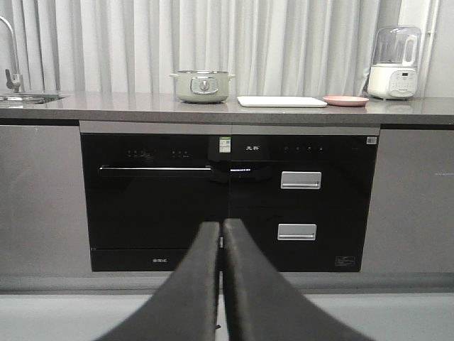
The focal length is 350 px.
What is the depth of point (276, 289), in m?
0.077
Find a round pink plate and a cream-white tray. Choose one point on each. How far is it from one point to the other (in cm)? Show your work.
Round pink plate: at (345, 101), depth ≈ 153.2 cm
Cream-white tray: at (282, 101), depth ≈ 164.5 cm
Difference in the image plane ≈ 24.9 cm
Depth difference = 164.5 - 153.2 = 11.3 cm
Total distance = √(difference in the image plane² + depth difference²) = √(24.9² + 11.3²) = 27.3 cm
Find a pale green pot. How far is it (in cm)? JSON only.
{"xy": [203, 86], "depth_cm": 151.0}
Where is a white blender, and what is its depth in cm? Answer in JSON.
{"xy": [394, 63], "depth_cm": 181.3}
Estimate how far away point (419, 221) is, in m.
1.519
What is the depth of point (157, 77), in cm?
196.3
